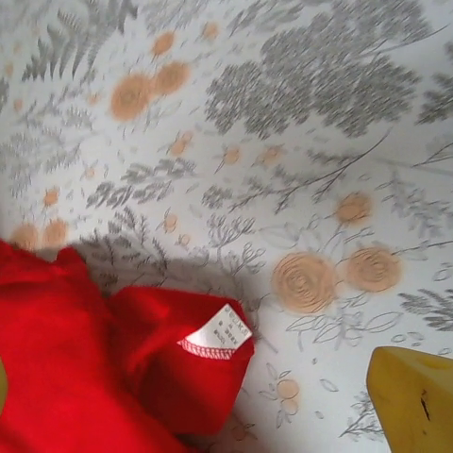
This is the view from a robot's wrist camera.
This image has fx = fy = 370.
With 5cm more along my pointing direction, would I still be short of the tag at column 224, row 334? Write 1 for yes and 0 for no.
1

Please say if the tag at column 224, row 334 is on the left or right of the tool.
right

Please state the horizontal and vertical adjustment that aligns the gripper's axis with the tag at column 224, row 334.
2.3cm right / 7.1cm down

